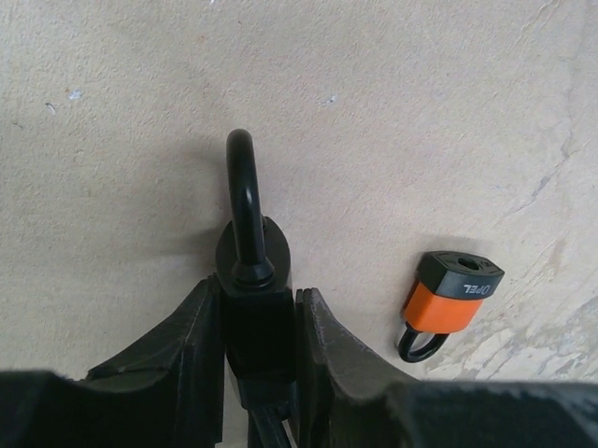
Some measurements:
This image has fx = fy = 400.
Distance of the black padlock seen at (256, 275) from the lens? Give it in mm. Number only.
119

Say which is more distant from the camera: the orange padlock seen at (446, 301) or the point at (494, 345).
point at (494, 345)

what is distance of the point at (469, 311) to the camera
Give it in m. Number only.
0.219

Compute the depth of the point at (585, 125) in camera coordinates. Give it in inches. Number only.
9.0

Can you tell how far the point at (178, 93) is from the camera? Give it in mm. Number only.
136

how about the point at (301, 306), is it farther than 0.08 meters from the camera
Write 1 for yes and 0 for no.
1

